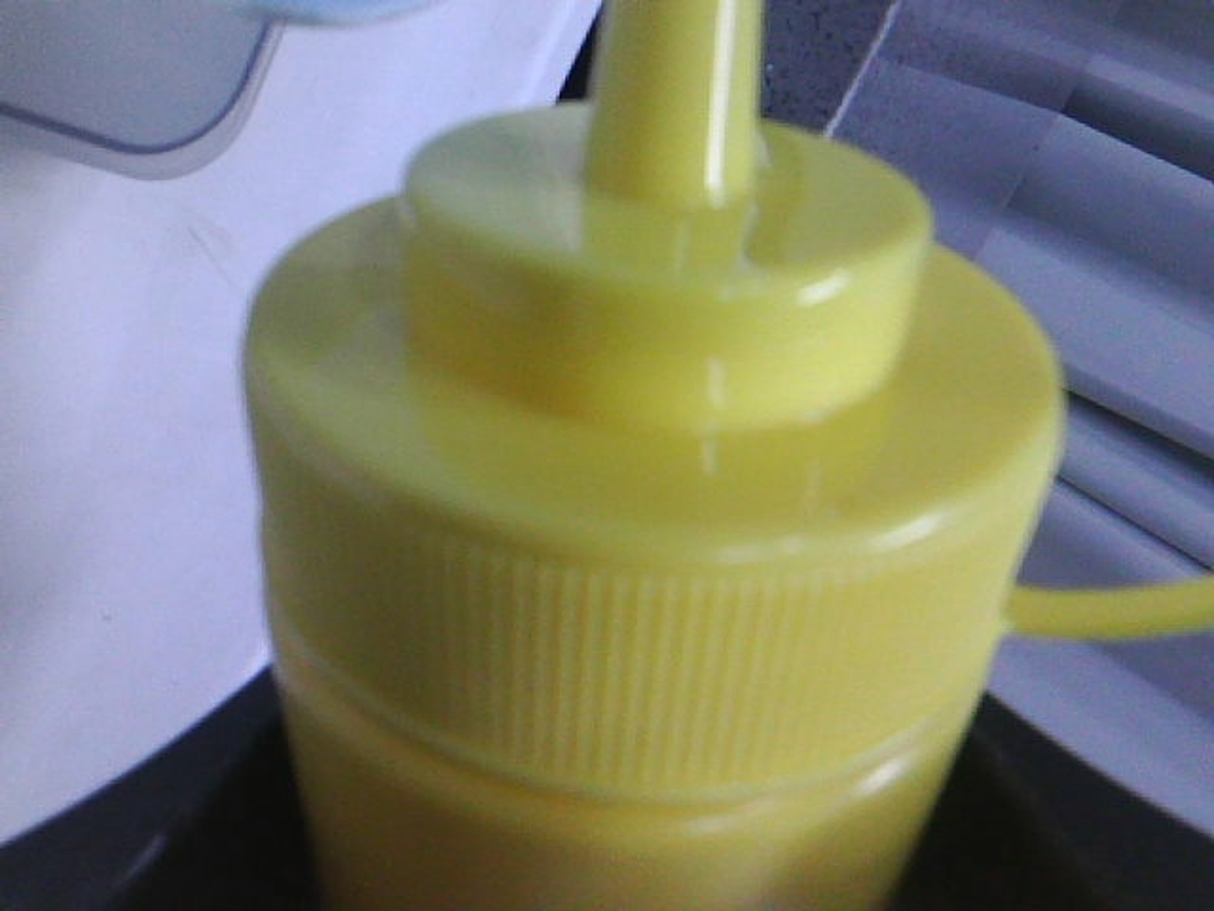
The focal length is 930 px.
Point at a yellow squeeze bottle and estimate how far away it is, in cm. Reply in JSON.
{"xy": [655, 456], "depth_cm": 5.6}
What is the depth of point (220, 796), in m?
0.069
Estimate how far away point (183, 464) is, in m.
0.269
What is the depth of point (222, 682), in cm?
34.3
